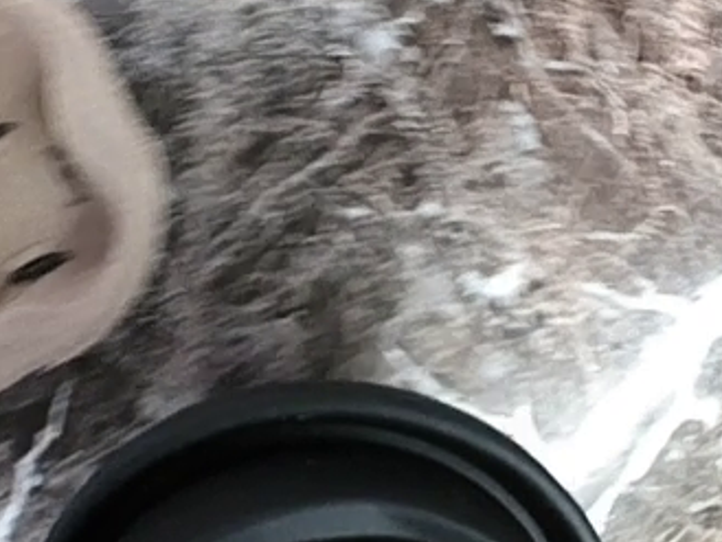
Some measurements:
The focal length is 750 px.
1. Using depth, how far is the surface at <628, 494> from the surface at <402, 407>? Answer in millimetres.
approximately 158 mm
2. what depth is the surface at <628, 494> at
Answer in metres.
approximately 0.219 m
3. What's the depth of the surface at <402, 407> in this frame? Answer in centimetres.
approximately 9.2 cm
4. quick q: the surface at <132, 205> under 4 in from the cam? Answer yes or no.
no
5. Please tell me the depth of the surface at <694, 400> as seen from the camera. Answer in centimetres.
approximately 22.0 cm
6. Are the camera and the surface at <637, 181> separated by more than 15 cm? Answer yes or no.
yes
